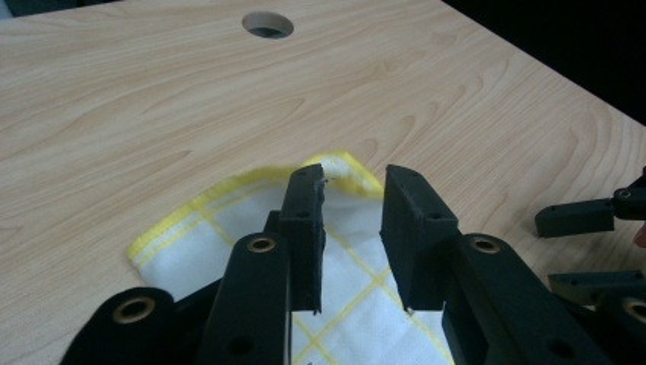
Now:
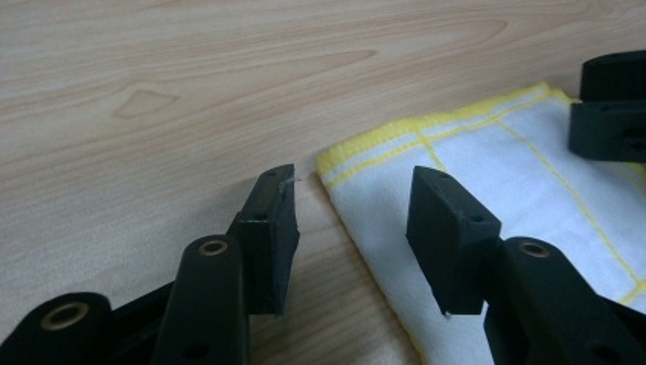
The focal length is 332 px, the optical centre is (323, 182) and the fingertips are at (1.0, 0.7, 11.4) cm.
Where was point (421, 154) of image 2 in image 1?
[205, 227]
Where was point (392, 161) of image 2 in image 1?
[182, 239]
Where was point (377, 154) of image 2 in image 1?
[168, 236]
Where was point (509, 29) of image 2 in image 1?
[306, 104]
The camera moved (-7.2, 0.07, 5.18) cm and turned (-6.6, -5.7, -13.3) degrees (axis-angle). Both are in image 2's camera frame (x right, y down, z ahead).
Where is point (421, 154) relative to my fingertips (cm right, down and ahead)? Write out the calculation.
Match in image 1: (205, 227)
Lens distortion: small
Without the rotation = (205, 227) rotated by (6.6, 5.7, 13.3) degrees = (239, 164)
Shift in x = 239 - 421 = -182 px
Pixels from centre = 239 - 323 = -84 px
Depth = (focal length * move right - pixels from centre * move ahead) / shift = (332 * (-7.2) - (-84) * 5.18) / (-182) = (-2390.4 - (-435.12)) / (-182) = -1955.28 / (-182) = 10.7 cm
Right of the camera = (x - centre x) * depth / focal length = (421 - 323) * 10.7 / 332 = 3.2 cm
Down from the camera = (y - centre y) * depth / focal length = (154 - 182) * 10.7 / 332 = -0.9 cm
Offset = (right, down, depth) - fingertips = (3.2, -0.9, 10.7) - (1.0, 0.7, 11.4) = (2.2, -1.6, -0.7) cm
Between the fingers? maybe
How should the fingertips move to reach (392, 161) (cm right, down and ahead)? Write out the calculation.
Match in image 1: (182, 239)
Lens distortion: small
Without the rotation = (182, 239) rotated by (6.6, 5.7, 13.3) degrees = (216, 171)
Shift in x = 216 - 392 = -176 px
Pixels from centre = 216 - 323 = -107 px
Depth = (focal length * move right - pixels from centre * move ahead) / shift = (332 * (-7.2) - (-107) * 5.18) / (-176) = (-2390.4 - (-554.26)) / (-176) = -1836.14 / (-176) = 10.4 cm
Right of the camera = (x - centre x) * depth / focal length = (392 - 323) * 10.4 / 332 = 2.2 cm
Down from the camera = (y - centre y) * depth / focal length = (161 - 182) * 10.4 / 332 = -0.7 cm
Offset = (right, down, depth) - fingertips = (2.2, -0.7, 10.4) - (1.0, 0.7, 11.4) = (1.2, -1.4, -1.0) cm
Between the fingers? maybe
